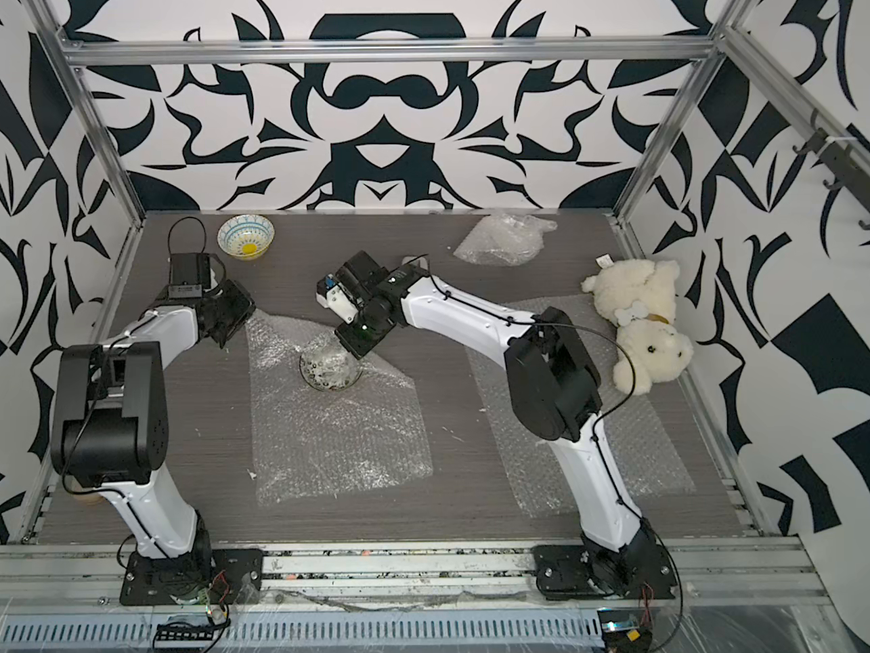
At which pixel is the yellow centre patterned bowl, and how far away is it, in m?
(247, 236), 1.160 m
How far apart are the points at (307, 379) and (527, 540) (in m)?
0.430
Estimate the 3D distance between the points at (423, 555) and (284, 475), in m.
0.245
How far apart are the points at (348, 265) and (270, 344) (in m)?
0.281
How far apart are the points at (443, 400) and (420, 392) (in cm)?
4.2
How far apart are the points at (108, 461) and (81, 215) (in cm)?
71.1
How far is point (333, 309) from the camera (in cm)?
88.7
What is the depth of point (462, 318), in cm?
63.8
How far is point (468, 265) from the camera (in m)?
1.116
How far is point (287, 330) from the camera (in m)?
0.957
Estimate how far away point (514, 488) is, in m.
0.829
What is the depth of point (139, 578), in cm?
74.6
